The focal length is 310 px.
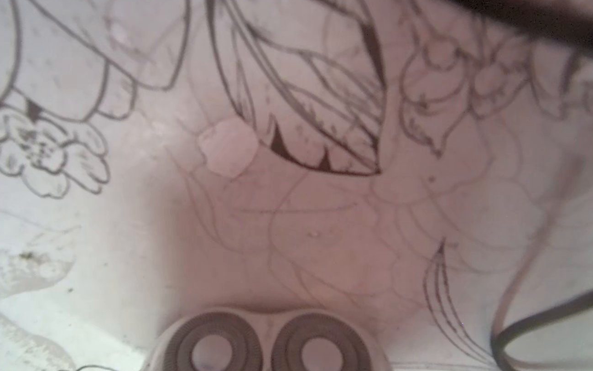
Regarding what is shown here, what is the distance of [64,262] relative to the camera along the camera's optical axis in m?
0.07

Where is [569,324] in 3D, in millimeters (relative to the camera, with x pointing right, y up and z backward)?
(76, -37, -93)

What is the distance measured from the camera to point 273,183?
2.61 inches

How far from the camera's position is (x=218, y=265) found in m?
0.07

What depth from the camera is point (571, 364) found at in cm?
10.1

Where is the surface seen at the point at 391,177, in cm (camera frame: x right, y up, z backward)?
(2.0, 0.1, -6.8)

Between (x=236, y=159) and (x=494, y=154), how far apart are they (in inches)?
2.07

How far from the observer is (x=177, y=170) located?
63mm

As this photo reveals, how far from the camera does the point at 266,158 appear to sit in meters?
0.06

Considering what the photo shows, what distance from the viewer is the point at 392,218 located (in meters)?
0.07

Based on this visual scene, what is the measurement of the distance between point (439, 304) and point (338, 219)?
39mm

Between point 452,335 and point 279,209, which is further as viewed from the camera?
point 452,335

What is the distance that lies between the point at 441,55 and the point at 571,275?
67 millimetres

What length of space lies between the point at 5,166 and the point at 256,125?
0.180 ft

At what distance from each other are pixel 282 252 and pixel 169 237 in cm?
2.7

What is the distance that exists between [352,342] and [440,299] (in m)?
0.03

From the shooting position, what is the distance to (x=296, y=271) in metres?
0.08

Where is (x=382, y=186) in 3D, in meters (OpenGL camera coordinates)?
(0.018, 0.000, -0.068)

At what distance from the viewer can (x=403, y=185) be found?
0.225 feet

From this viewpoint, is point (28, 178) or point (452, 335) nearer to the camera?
point (28, 178)

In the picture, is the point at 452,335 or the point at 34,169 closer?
the point at 34,169
